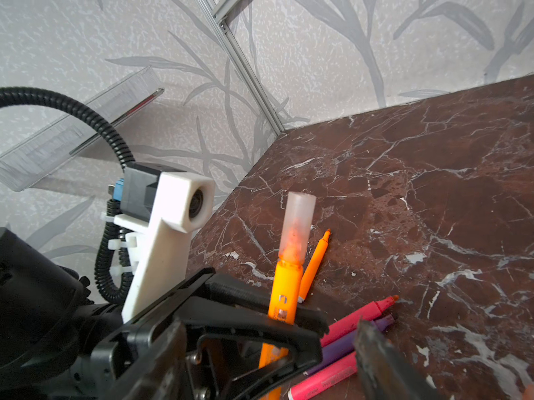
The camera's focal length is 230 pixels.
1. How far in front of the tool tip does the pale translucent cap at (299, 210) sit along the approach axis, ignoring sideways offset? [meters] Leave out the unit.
0.044
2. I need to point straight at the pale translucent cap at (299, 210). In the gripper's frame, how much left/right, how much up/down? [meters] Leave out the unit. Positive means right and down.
0.019, -0.029
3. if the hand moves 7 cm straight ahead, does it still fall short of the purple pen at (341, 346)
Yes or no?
yes
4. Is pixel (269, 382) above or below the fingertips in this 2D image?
below
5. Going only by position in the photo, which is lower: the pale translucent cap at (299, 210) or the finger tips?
the finger tips
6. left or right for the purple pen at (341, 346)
right
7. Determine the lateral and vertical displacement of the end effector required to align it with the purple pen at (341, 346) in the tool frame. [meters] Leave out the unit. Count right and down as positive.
0.084, 0.159
